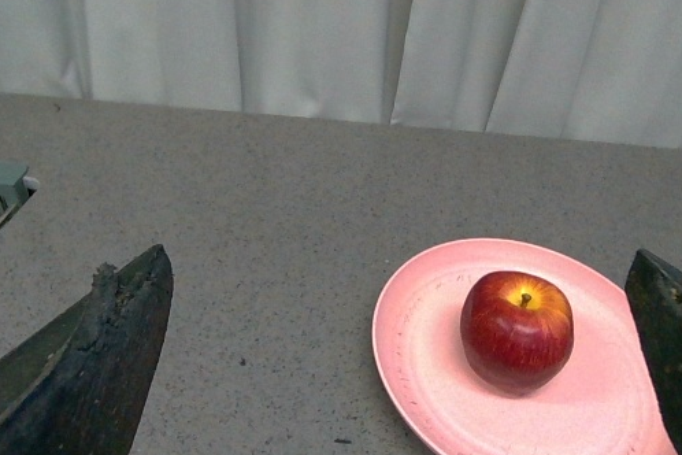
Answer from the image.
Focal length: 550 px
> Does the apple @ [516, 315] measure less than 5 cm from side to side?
No.
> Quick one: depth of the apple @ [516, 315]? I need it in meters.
The depth of the apple @ [516, 315] is 0.363 m.
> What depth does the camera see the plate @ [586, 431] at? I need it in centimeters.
The plate @ [586, 431] lies at roughly 37.1 cm from the camera.
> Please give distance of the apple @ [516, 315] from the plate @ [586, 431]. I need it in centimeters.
The direct distance between the apple @ [516, 315] and the plate @ [586, 431] works out to 9.7 cm.
